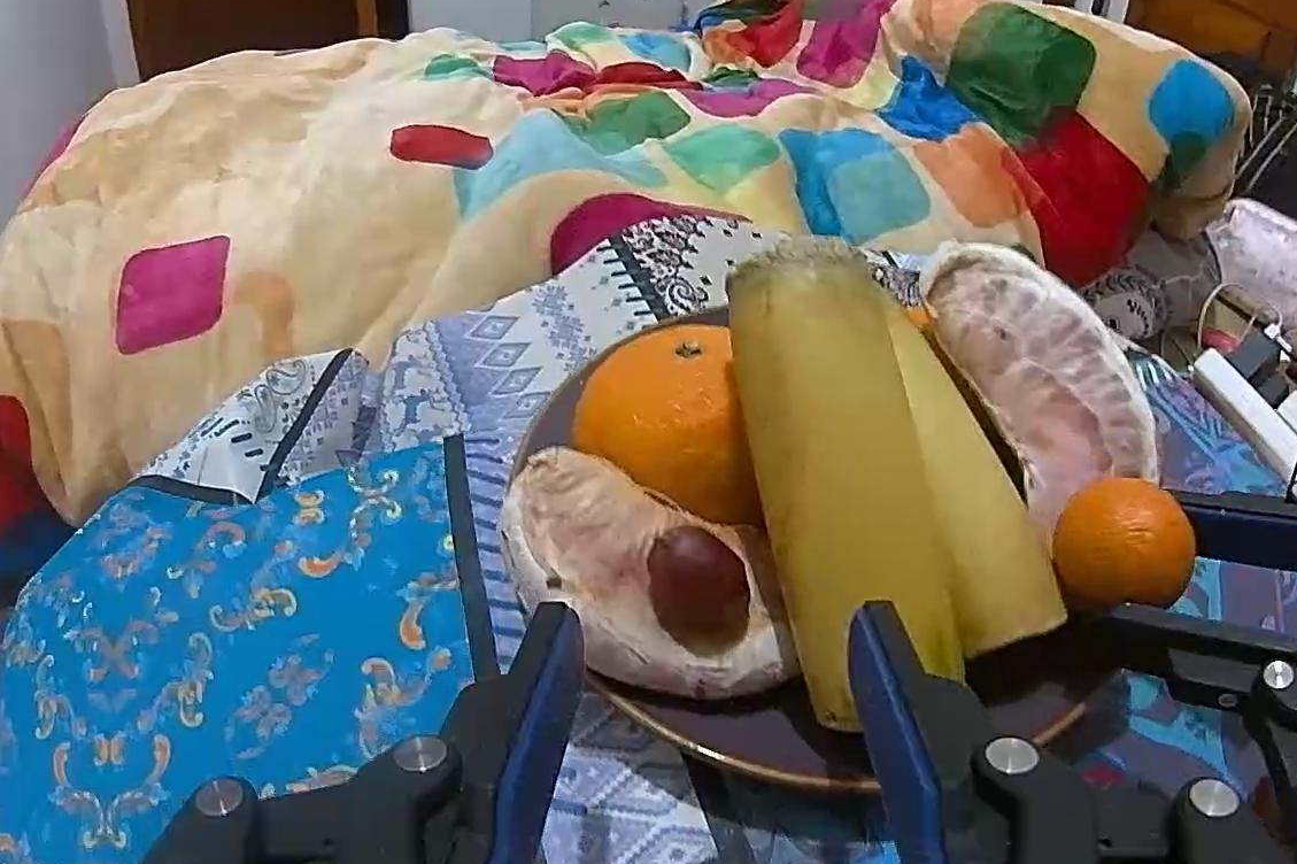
what is distance of the dark round plate to the camera
In cm, please. About 14.7 cm.
Before I do anything, I need to know how wide the dark red fruit is. In cm, please. About 2.1 cm.
Can you estimate how far the dark round plate at [718, 733] is from the dark red fruit at [699, 578] (cm)? About 3.6 cm.
